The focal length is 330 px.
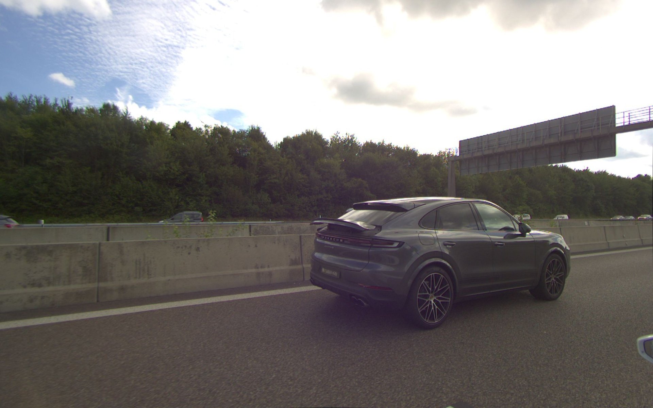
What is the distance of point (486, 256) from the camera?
4924 millimetres

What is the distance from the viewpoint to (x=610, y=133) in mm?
27209

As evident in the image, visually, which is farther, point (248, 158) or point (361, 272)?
point (248, 158)

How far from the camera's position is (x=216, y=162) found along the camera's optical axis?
50113 mm

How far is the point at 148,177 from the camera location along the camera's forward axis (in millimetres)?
45116

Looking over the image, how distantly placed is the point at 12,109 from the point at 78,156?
1468 cm

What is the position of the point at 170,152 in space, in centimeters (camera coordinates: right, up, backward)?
(-2303, 751, -4859)

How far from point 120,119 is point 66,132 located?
27.2 feet

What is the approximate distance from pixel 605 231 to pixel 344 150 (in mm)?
55255

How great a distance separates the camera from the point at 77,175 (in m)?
42.2

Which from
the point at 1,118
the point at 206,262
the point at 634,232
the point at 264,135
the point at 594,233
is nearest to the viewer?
the point at 206,262

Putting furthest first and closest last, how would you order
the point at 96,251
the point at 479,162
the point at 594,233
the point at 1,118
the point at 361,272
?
the point at 1,118, the point at 479,162, the point at 594,233, the point at 96,251, the point at 361,272

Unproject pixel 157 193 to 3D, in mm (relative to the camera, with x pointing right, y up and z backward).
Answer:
(-22729, 1660, -44532)

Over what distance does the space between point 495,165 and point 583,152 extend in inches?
319

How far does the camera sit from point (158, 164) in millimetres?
44806

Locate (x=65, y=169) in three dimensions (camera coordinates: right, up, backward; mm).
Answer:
(-34256, 4628, -43489)

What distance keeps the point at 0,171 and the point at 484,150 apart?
189 ft

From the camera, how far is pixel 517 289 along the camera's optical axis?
6185 mm

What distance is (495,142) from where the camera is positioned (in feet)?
117

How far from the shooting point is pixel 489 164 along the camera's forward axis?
36.4 meters

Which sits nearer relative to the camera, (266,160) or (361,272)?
(361,272)

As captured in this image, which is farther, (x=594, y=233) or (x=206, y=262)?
(x=594, y=233)

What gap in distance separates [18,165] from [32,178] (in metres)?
2.65
